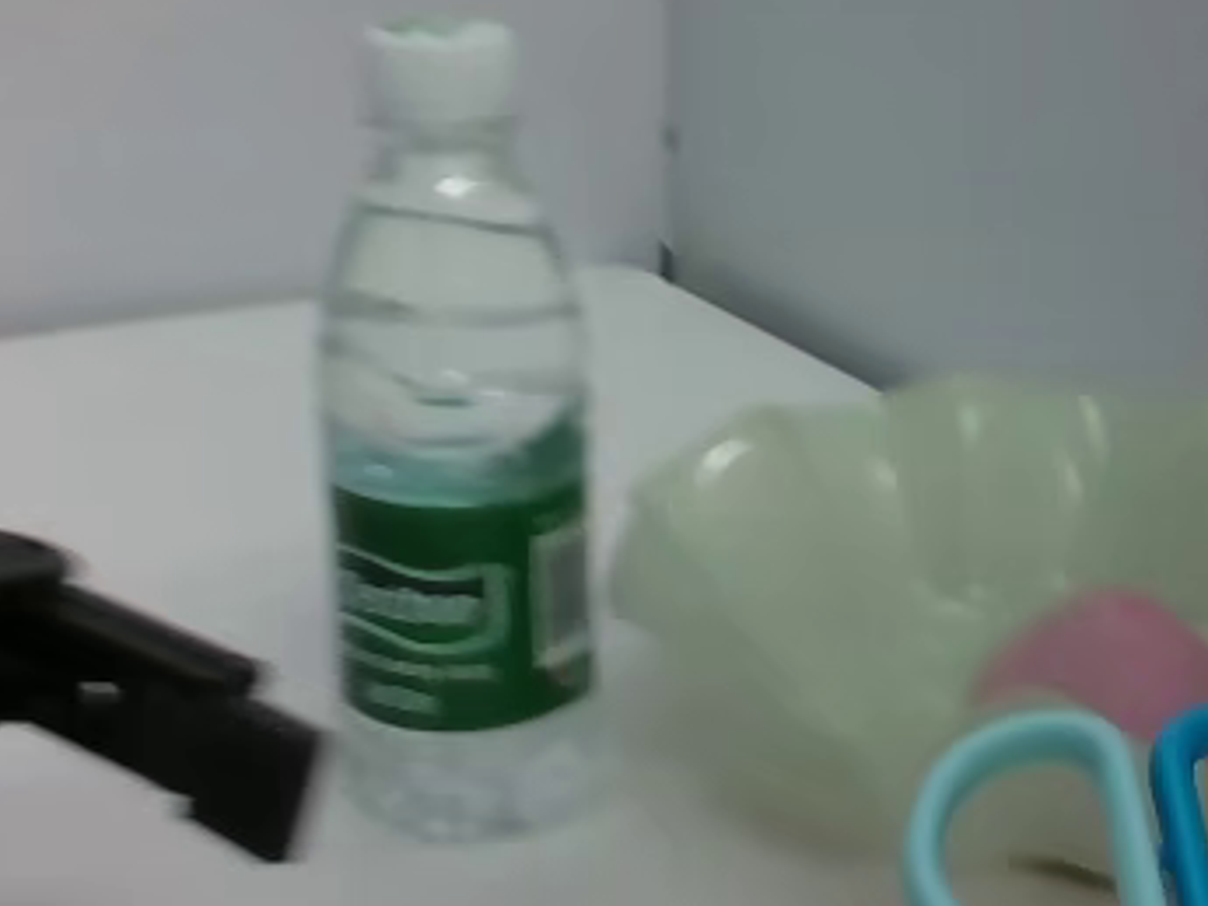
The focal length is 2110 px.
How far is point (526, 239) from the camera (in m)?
0.455
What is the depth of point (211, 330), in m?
0.843
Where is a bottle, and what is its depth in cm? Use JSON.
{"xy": [453, 320], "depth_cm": 44.5}
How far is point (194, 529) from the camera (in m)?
0.648
